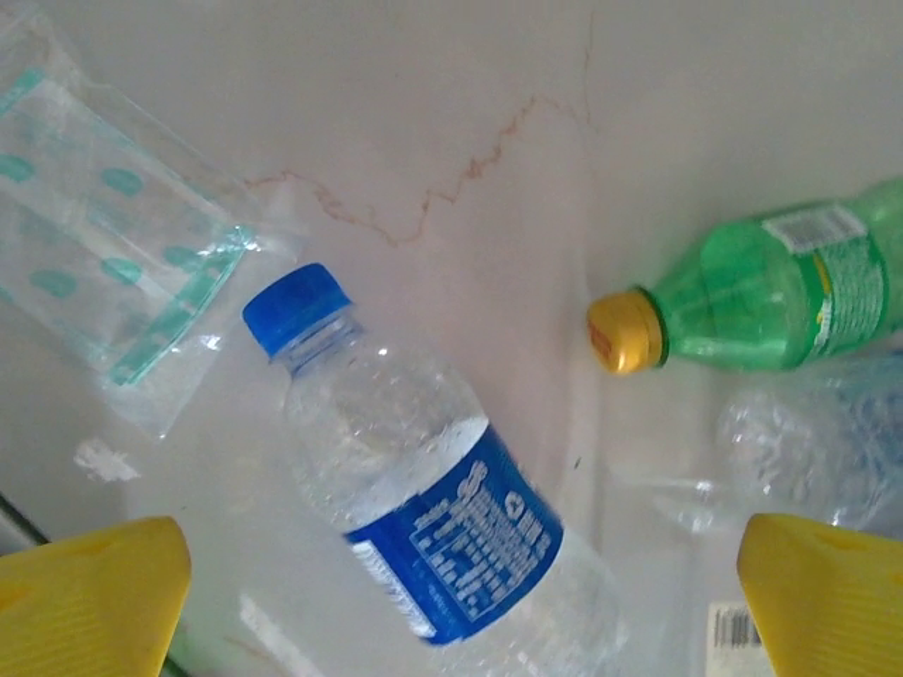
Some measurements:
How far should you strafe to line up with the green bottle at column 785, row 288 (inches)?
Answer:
4.3 in to the right
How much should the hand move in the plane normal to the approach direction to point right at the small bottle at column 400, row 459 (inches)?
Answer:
0.6 in to the left; 0.9 in down
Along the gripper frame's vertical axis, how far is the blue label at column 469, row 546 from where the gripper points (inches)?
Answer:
1.7 in down
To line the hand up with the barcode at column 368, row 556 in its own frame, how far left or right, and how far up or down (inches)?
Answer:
1.0 in to the left; 1.9 in down
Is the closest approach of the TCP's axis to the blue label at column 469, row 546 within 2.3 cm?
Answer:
no
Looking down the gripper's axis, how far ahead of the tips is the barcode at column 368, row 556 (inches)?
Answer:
1.7 in
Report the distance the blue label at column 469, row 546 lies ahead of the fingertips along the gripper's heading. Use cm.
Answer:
4.0 cm
